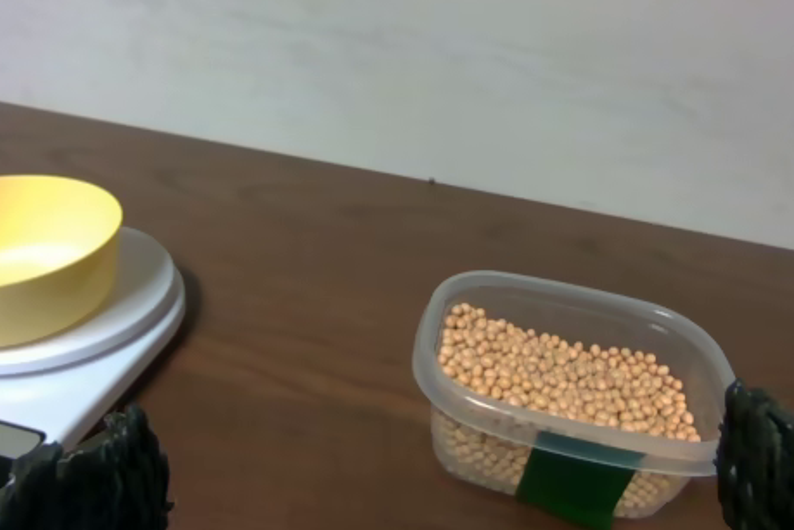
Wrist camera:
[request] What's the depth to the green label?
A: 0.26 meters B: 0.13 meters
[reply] A
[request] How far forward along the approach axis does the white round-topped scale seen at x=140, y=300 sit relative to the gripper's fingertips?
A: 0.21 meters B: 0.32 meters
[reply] A
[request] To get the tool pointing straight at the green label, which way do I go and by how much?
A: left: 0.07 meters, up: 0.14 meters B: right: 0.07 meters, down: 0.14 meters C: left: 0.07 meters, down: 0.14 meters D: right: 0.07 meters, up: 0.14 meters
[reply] B
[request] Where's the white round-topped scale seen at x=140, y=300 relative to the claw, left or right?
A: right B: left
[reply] B
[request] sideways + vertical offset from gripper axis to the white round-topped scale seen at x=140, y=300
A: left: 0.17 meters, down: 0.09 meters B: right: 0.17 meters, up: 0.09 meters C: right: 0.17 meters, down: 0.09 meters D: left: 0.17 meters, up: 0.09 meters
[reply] A
